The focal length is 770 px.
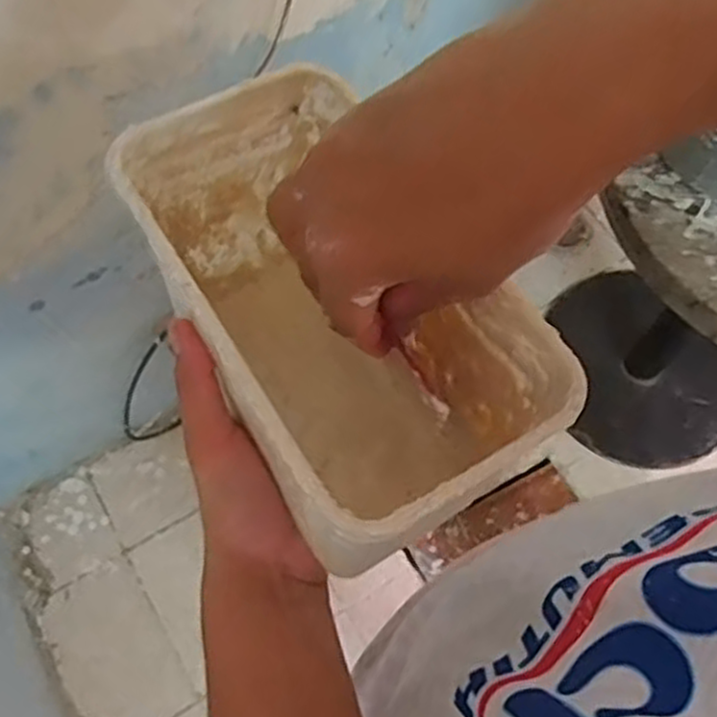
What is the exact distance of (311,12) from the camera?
864mm

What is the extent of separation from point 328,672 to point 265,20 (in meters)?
0.69

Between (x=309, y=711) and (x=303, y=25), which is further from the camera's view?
(x=303, y=25)

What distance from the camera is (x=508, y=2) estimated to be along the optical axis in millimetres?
994

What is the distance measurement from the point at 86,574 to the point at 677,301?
1104 mm

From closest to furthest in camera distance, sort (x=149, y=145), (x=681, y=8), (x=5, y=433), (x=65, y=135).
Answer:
1. (x=681, y=8)
2. (x=149, y=145)
3. (x=65, y=135)
4. (x=5, y=433)

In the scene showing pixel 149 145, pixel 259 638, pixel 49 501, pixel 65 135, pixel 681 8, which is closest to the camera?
pixel 681 8

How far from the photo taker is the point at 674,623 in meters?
0.27

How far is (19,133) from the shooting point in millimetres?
767

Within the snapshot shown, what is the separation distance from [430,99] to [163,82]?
657 millimetres

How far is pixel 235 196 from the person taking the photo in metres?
0.37

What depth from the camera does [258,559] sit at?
371 millimetres

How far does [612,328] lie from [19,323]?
1.09 meters

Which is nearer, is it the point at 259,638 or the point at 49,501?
the point at 259,638

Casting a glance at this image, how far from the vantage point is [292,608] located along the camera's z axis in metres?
0.37

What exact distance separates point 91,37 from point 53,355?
55.4cm

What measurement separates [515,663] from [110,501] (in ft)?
4.13

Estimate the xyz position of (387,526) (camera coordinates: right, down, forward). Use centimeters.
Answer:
(0.9, 5.4, 24.7)

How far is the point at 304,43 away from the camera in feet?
2.89

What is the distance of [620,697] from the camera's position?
0.878 feet

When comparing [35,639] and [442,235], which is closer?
[442,235]

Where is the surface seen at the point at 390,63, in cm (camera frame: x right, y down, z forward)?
(4.1, -37.1, 96.3)

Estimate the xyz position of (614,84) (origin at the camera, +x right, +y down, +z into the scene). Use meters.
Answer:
(0.070, -0.075, 0.210)
